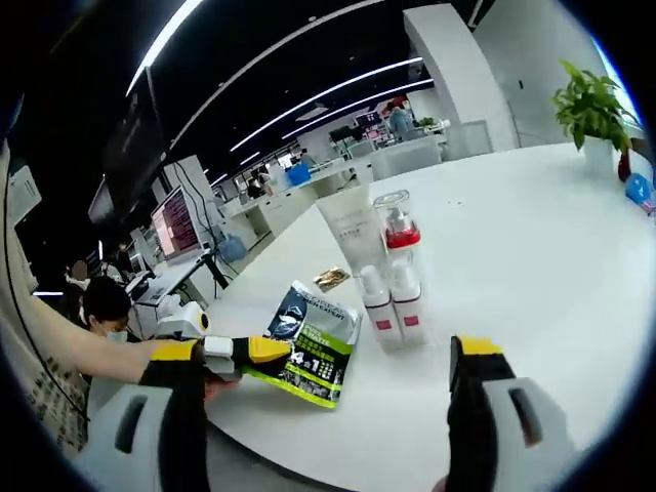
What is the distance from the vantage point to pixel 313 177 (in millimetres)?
2896

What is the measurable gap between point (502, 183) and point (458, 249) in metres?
0.369

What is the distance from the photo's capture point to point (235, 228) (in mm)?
3617

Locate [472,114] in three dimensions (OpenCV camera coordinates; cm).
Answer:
(165.2, -148.0, 166.6)

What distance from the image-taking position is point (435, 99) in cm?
420.0

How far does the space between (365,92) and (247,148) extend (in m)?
3.498

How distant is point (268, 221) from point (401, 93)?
484.5cm

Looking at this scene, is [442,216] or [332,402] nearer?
[332,402]

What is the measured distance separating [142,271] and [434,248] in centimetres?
164.8

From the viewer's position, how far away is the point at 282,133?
5.232 metres

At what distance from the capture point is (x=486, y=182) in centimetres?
51.8

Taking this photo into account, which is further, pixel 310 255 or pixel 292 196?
pixel 292 196

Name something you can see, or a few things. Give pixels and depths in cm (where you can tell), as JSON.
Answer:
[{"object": "white tabletop", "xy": [533, 236]}, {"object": "green sachet", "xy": [313, 346], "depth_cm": 23.7}]

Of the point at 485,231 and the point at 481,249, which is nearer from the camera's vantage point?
the point at 481,249

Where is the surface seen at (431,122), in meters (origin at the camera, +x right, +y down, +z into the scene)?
(2.483, -2.894, 4.023)

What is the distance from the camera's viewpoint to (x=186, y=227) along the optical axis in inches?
23.86

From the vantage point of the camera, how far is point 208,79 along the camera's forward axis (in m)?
1.941

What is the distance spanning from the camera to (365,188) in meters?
0.211
